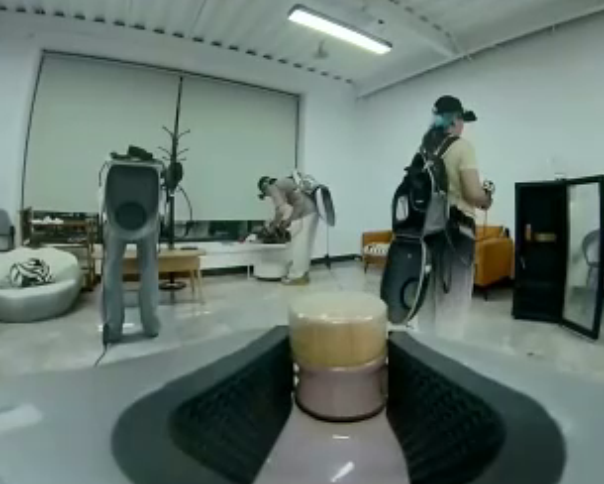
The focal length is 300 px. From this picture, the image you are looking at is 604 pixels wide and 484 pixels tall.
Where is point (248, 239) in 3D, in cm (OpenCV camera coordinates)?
(-69.9, -3.2, 393.6)

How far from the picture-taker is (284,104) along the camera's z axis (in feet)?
13.10

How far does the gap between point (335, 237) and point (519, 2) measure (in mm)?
3769

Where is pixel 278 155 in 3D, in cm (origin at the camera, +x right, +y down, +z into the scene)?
(-35.1, -120.3, 409.6)

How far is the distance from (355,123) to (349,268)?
2.24 m

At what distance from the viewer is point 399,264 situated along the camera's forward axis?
1.50 meters

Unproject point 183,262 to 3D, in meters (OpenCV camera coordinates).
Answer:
(-1.027, 0.195, 2.574)

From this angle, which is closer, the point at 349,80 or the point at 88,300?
the point at 88,300

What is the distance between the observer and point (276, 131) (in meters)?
4.02

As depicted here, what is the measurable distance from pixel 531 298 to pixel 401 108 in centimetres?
297.5

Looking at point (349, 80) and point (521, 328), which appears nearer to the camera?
point (521, 328)

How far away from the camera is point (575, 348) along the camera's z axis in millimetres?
1344

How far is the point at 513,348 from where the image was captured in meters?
1.55

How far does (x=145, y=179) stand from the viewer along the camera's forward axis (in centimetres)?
156.6

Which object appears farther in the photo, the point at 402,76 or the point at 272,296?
the point at 402,76

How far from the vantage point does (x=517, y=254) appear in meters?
1.96

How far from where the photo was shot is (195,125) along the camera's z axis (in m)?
3.53

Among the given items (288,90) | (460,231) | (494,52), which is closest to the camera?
(460,231)

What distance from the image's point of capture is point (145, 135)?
328.9 centimetres

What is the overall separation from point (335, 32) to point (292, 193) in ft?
5.72

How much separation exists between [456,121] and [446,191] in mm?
432

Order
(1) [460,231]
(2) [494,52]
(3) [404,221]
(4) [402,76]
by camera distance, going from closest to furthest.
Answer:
(1) [460,231], (3) [404,221], (2) [494,52], (4) [402,76]

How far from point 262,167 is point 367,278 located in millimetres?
2032
